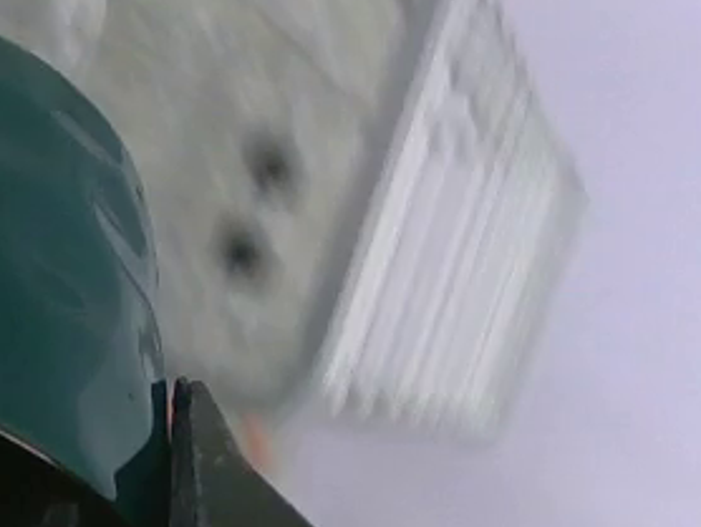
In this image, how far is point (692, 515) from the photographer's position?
902 millimetres

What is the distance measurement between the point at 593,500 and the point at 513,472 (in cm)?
7.2

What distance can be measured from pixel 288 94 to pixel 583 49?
318 millimetres

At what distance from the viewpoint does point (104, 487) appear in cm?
9.4

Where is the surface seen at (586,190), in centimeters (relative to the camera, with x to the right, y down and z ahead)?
(21.1, -6.6, 94.8)

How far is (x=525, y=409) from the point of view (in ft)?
3.092

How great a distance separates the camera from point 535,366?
94.3 centimetres

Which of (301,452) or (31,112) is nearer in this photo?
(31,112)

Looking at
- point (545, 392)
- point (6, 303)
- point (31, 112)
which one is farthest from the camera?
point (545, 392)

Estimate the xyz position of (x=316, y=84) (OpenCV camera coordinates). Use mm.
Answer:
(-30, -149, 832)

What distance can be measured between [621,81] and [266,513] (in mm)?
912

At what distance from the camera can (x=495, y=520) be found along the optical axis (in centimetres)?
94.1

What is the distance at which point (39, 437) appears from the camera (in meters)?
0.092

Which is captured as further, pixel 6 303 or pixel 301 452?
pixel 301 452

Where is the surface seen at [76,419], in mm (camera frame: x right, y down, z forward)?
(-28, 16, 98)

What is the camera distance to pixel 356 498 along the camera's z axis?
3.197ft

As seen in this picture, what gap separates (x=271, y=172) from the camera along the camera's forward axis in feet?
2.636

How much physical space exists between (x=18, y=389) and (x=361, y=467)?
90.2 centimetres

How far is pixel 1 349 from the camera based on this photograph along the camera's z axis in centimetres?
9.6

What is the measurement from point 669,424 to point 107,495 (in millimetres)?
879

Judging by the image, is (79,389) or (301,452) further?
(301,452)

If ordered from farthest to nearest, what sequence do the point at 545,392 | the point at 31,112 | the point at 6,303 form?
the point at 545,392, the point at 31,112, the point at 6,303

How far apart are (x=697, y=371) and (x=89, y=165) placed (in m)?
0.848
